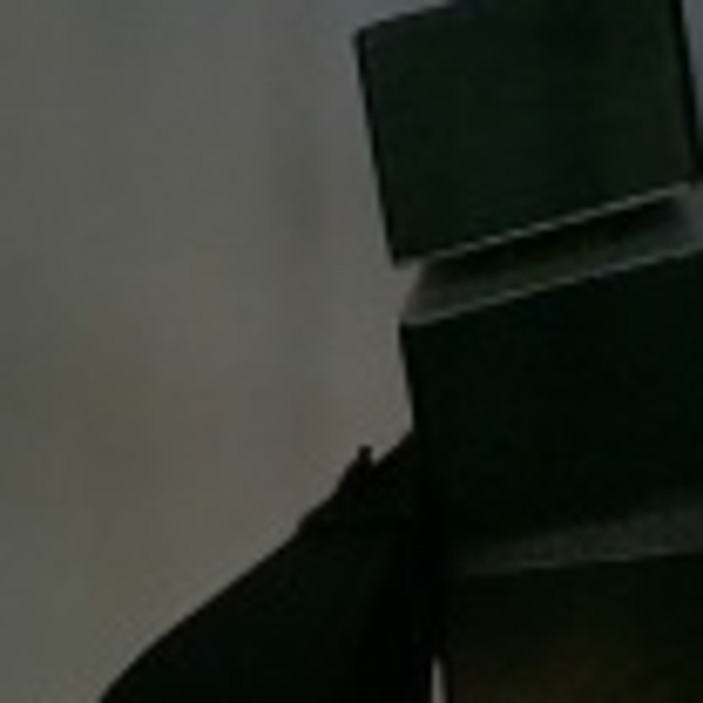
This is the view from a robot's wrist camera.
Order point (422, 321) and point (50, 84) by distance to the camera: which is closest?
Between point (422, 321) and point (50, 84), the one closer to the camera is point (422, 321).
please estimate depth for point (57, 138)
Along the camera's viewing axis, point (57, 138) is 20.8 centimetres out.
Measured from the camera, is point (665, 530) farther than point (253, 212)? Answer yes or no.
no
How far are point (50, 84) and point (253, 212) from each other?
The 3D distance between point (50, 84) and point (253, 212) comes to 4.2 centimetres.
What depth does the camera see point (557, 496) at?
Relative to the camera, point (557, 496) sits at a depth of 11.5 centimetres.
Distance, point (57, 138) to point (422, 321)?
Between point (57, 138) and point (422, 321), the distance is 11.4 centimetres.
